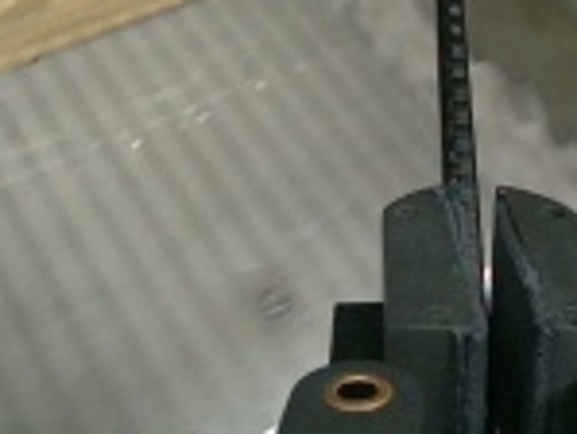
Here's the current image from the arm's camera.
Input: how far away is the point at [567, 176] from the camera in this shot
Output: roughly 8.4 in
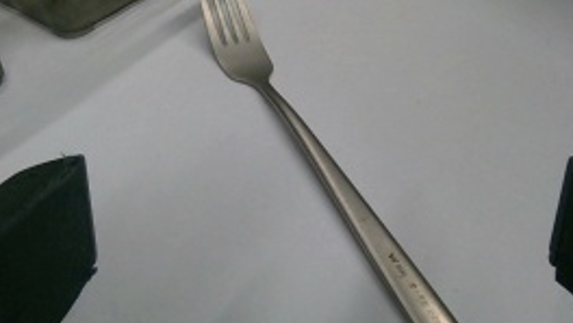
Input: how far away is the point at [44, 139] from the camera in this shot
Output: roughly 6.9 in
